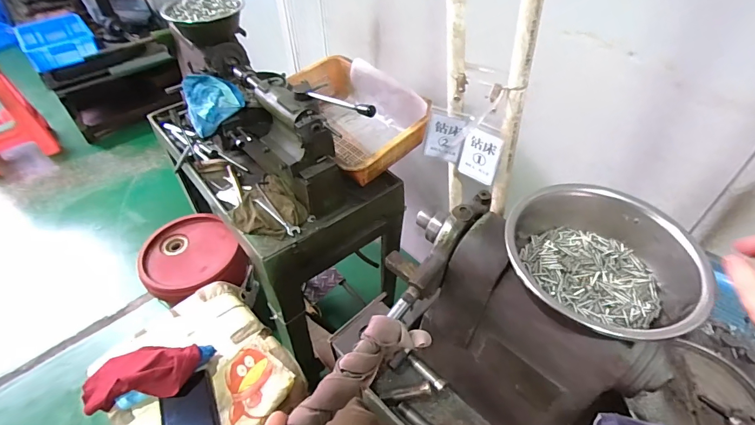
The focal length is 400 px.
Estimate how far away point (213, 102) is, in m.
0.801
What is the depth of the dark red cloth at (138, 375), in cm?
62.0
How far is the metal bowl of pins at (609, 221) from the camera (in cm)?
40.0
